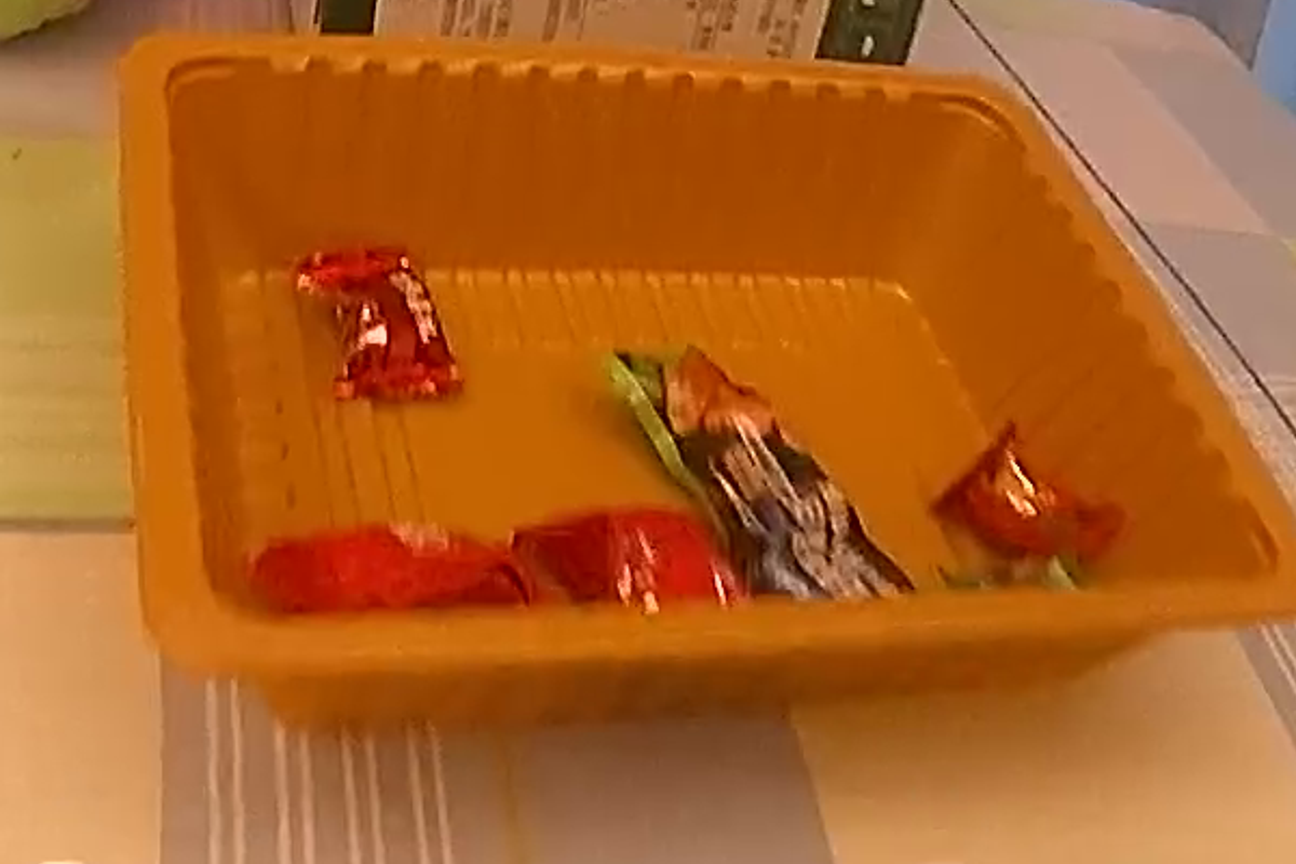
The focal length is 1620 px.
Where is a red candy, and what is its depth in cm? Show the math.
Position in the image: (603, 556)
Endpoints: (521, 559), (726, 559)
Apparent size = 726 − 521 = 205 px
Physical size ≈ 4.6 cm
Distance from the camera = focal length × physical size ÷ apparent size = 1620 × 4.6 ÷ 205 = 36.4 cm
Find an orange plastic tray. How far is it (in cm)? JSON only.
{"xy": [891, 253], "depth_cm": 48.8}
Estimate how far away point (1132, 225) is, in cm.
57.7
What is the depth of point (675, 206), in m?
0.466
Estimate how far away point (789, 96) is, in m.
0.454
